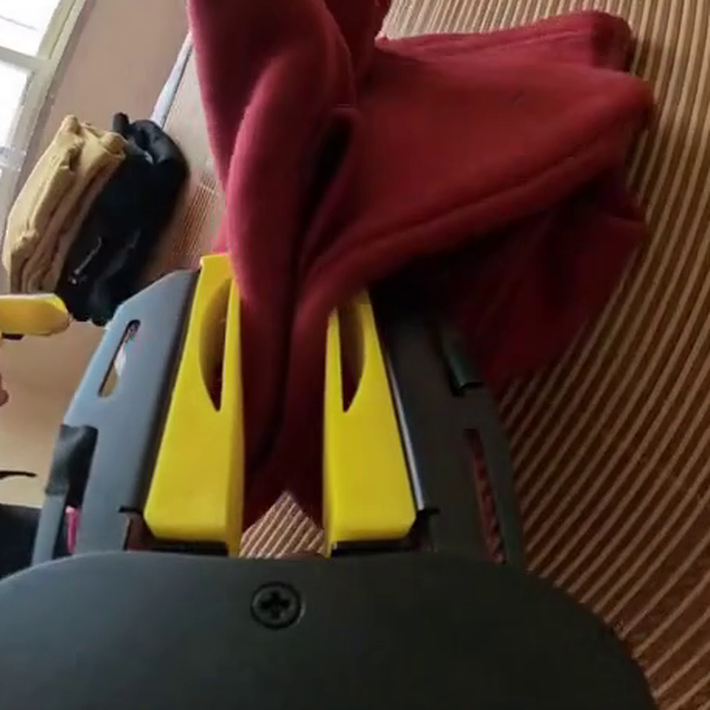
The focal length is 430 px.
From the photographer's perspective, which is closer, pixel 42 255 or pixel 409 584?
pixel 409 584

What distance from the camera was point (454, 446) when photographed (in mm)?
79

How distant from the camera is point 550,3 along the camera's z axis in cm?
18.4

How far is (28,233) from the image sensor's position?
0.464 meters

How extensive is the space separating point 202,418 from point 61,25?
150.4 centimetres

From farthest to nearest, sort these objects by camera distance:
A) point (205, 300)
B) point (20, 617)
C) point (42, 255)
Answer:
point (42, 255) > point (205, 300) > point (20, 617)

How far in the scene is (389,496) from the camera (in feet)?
0.234

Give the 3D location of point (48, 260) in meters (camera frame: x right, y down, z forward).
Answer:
(-0.429, -0.119, 0.500)

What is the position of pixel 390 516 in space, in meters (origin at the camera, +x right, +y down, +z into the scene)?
(0.006, 0.026, 0.069)

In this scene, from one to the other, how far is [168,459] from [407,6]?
1.149 feet

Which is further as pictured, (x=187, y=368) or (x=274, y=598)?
(x=187, y=368)

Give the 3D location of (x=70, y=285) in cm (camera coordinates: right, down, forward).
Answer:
(-41.9, -9.0, 54.6)

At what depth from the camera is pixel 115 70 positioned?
0.946 meters

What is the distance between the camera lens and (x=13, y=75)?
853 millimetres

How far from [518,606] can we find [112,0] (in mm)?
1455

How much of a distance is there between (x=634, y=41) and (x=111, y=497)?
260 mm

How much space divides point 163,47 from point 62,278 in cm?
91.5

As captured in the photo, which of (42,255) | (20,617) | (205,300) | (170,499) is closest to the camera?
(20,617)

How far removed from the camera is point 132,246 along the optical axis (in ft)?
1.900

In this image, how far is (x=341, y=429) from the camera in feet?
0.256

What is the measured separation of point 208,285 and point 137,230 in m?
0.576

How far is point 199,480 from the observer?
68 millimetres
